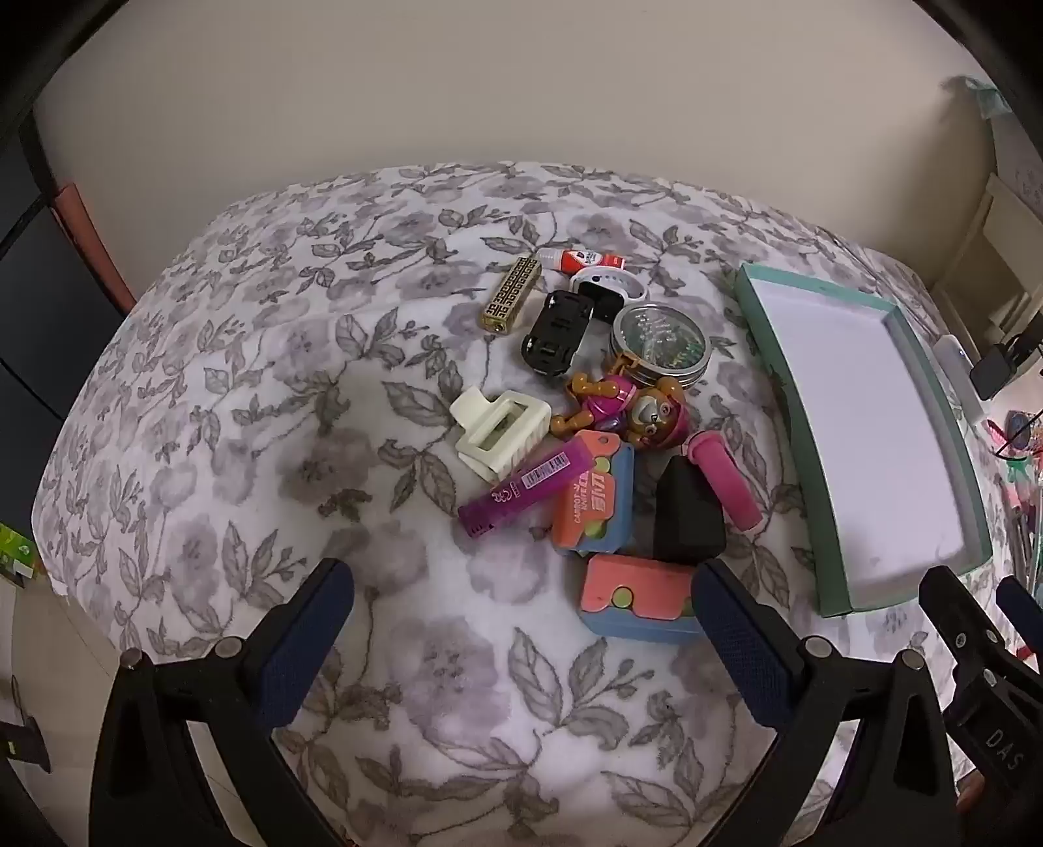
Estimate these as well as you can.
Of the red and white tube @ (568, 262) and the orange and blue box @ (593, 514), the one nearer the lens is the orange and blue box.
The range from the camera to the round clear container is 248 millimetres.
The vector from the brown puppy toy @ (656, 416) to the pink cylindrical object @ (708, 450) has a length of 38 millimetres.
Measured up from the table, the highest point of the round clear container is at 31 millimetres.
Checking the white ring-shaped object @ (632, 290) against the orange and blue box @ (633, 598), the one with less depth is the orange and blue box.
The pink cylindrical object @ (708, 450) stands 50 millimetres high.
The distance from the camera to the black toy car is 256 millimetres.
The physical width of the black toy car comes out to 34 millimetres.
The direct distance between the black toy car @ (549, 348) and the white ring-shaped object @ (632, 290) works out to 104 millimetres.
